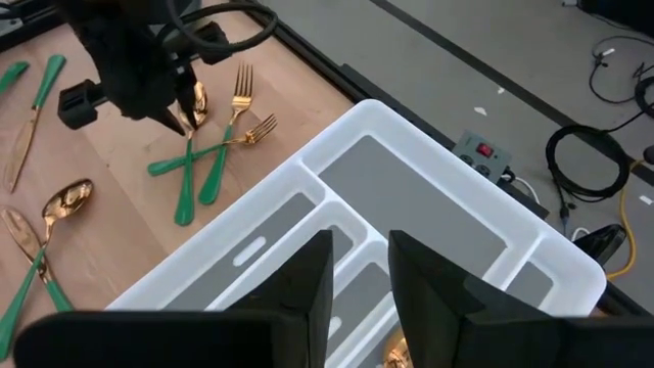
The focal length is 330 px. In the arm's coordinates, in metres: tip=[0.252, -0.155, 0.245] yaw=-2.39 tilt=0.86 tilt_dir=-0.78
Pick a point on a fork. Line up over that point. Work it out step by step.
Fork: pixel (241, 101)
Spot straight below the gripper: (351, 326)
Gap right in the image ~ -0.143 m
Gap up in the image ~ 0.285 m
Image right, in the arm's axes = (cos(yaw), sin(yaw)) = (cos(-2.39), sin(-2.39)) = (-0.731, -0.683)
Image up, in the arm's axes = (-sin(yaw), cos(yaw)) = (0.683, -0.731)
Move = gap right * image right + gap up * image up = -0.143 * (-0.731, -0.683) + 0.285 * (0.683, -0.731) = (0.299, -0.111) m
Target = tip + move = (0.252, -0.155) + (0.299, -0.111) = (0.551, -0.266) m
Length of the move = sqrt(0.299**2 + (-0.111)**2) = 0.319 m
Lined up before the move (within 0.02 m)? 0.319 >= 0.02, so no
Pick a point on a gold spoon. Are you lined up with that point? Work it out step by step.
Gold spoon: pixel (66, 200)
Spot straight below the gripper: (351, 326)
Gap right in the image ~ -0.335 m
Gap up in the image ~ 0.137 m
Image right, in the arm's axes = (cos(yaw), sin(yaw)) = (cos(-2.39), sin(-2.39)) = (-0.731, -0.683)
Image up, in the arm's axes = (-sin(yaw), cos(yaw)) = (0.683, -0.731)
Move = gap right * image right + gap up * image up = -0.335 * (-0.731, -0.683) + 0.137 * (0.683, -0.731) = (0.338, 0.129) m
Target = tip + move = (0.252, -0.155) + (0.338, 0.129) = (0.590, -0.026) m
Length of the move = sqrt(0.338**2 + 0.129**2) = 0.362 m
Lined up (within 0.02 m)? 0.362 >= 0.02, so no
